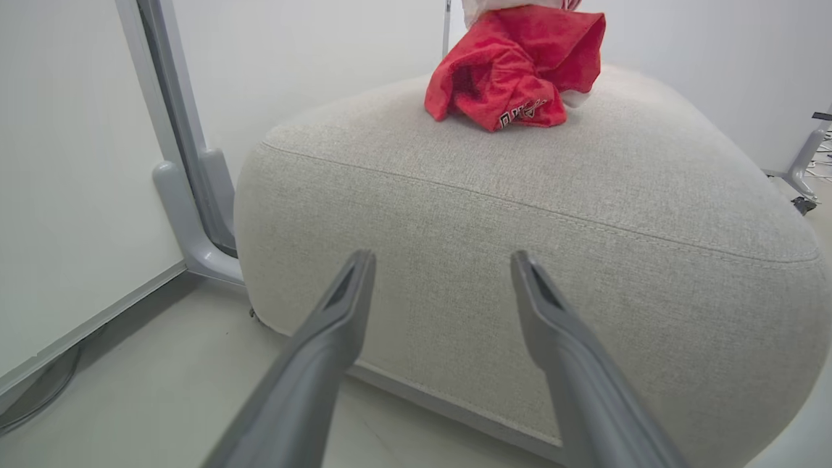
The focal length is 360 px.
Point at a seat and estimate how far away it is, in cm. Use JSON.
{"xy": [534, 224], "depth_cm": 26.3}
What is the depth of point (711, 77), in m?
1.048
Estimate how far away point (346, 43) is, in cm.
82.3
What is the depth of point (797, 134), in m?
1.022
